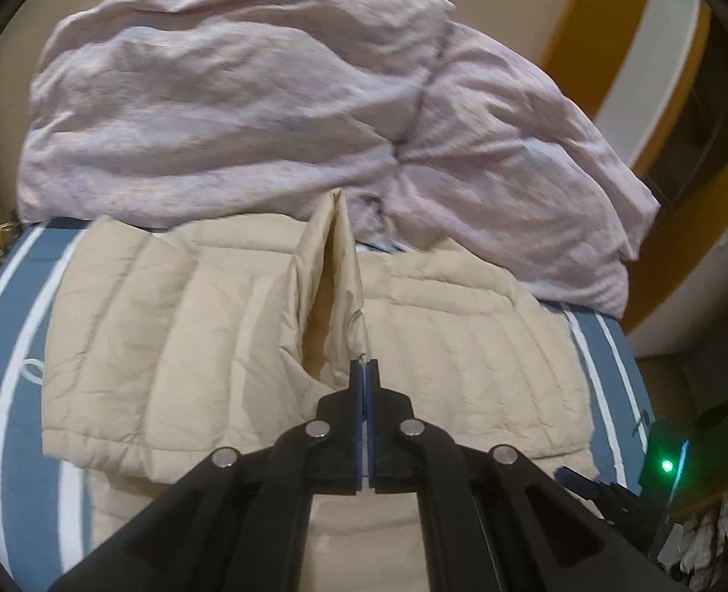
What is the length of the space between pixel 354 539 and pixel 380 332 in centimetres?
18.5

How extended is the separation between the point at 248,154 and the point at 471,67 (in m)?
0.30

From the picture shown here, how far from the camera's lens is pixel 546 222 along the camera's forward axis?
13.95 inches

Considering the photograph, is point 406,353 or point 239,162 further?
point 239,162

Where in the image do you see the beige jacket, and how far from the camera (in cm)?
[180, 329], 22.6 cm

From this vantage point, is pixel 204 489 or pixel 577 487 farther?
pixel 577 487

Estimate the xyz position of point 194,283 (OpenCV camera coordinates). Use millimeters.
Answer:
(-164, -12, 255)

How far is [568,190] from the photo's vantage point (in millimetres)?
324

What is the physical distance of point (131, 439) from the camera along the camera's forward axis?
146mm

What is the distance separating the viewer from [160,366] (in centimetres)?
19.8

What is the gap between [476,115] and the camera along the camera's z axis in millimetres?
291

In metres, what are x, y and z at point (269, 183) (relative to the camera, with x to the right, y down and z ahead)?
(-0.109, -0.128, 0.314)

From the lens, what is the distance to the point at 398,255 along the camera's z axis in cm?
36.9

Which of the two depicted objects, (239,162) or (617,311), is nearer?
(239,162)

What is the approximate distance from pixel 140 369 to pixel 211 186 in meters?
0.22

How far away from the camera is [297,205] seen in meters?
0.34

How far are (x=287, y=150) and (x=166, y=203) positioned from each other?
0.16 metres

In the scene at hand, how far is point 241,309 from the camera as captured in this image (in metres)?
0.26

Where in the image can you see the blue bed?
(5, 348)
